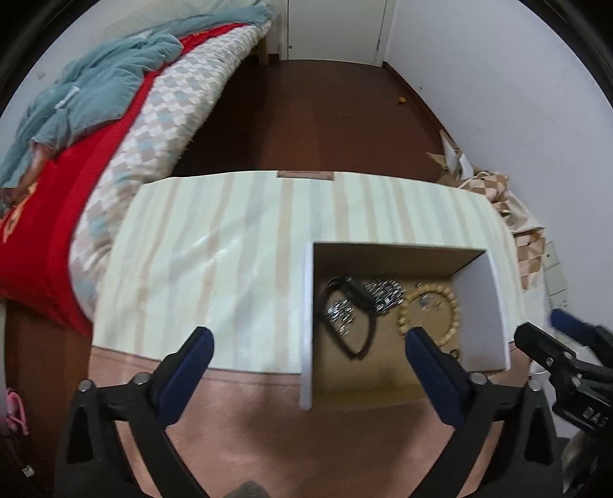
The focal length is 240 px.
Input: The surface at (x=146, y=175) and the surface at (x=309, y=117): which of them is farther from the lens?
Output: surface at (x=309, y=117)
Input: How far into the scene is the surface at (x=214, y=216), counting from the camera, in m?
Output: 0.261
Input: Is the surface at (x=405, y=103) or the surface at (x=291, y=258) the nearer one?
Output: surface at (x=291, y=258)
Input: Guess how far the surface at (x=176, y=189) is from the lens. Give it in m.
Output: 0.279
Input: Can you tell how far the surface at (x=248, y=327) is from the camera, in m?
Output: 0.212
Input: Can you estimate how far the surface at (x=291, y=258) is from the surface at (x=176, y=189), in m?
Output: 0.195
